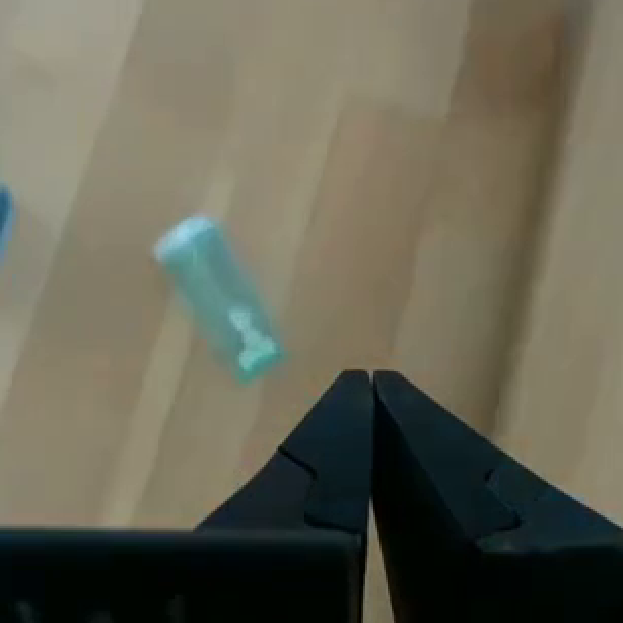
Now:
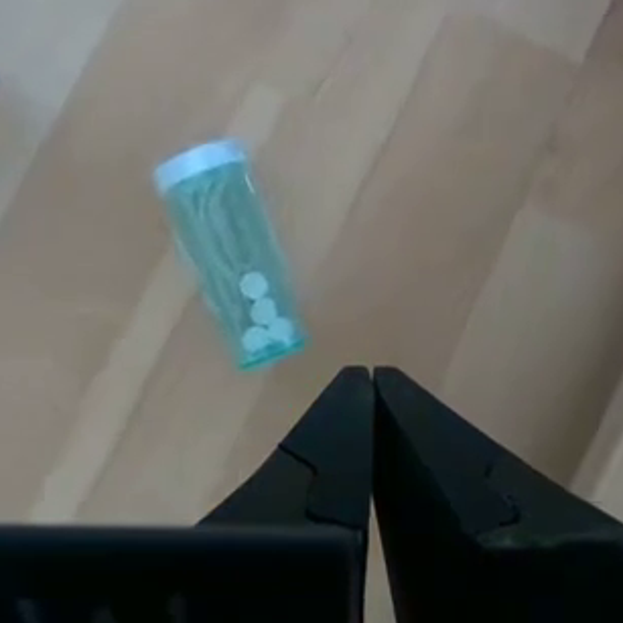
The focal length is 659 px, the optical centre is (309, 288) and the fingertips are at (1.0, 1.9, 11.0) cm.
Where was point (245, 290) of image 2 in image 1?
[235, 322]
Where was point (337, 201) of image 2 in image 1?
[290, 246]
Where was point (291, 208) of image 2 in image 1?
[256, 256]
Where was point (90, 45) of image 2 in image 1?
[83, 164]
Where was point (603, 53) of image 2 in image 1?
[459, 108]
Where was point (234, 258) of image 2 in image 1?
[223, 300]
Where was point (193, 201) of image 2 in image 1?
[186, 262]
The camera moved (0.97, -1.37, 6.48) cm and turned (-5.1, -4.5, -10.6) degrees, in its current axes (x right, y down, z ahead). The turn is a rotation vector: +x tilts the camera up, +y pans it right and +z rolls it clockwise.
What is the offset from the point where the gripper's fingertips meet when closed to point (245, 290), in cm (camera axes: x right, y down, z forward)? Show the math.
Same point in image 1: (235, 322)
Lens distortion: small
Corrected for the turn = (235, 322) rotated by (5.1, 4.5, 10.6) degrees = (287, 254)
Parallax in x = 287 − 245 = 42 px
Pixels from centre = 287 − 309 = -22 px
Depth = (focal length × move right − pixels from centre × move ahead) ÷ parallax = (659 × 0.97 − (-22) × 6.48) ÷ 42 = (639.23 − (-142.56)) ÷ 42 = 781.79 ÷ 42 = 18.6 cm
Right of the camera = (x − centre x) × depth ÷ focal length = (245 − 309) × 18.6 ÷ 659 = -1.8 cm
Down from the camera = (y − centre y) × depth ÷ focal length = (290 − 288) × 18.6 ÷ 659 = 0.1 cm
From the fingertips = (right, down, depth) − fingertips = (-1.8, 0.1, 18.6) − (1.0, 1.9, 11.0) = (-2.8, -1.8, 7.6) cm
Between the fingers? no
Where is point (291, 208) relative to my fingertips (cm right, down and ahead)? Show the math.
Same point in image 1: (256, 256)
Lens distortion: small
Corrected for the turn = (256, 256) rotated by (5.1, 4.5, 10.6) degrees = (320, 193)
Parallax in x = 320 − 291 = 29 px
Pixels from centre = 320 − 309 = 11 px
Depth = (focal length × move right − pixels from centre × move ahead) ÷ parallax = (659 × 0.97 − 11 × 6.48) ÷ 29 = (639.23 − 71.28) ÷ 29 = 567.95 ÷ 29 = 19.6 cm
Right of the camera = (x − centre x) × depth ÷ focal length = (291 − 309) × 19.6 ÷ 659 = -0.5 cm
Down from the camera = (y − centre y) × depth ÷ focal length = (208 − 288) × 19.6 ÷ 659 = -2.4 cm
From the fingertips = (right, down, depth) − fingertips = (-0.5, -2.4, 19.6) − (1.0, 1.9, 11.0) = (-1.5, -4.3, 8.6) cm
Between the fingers? no
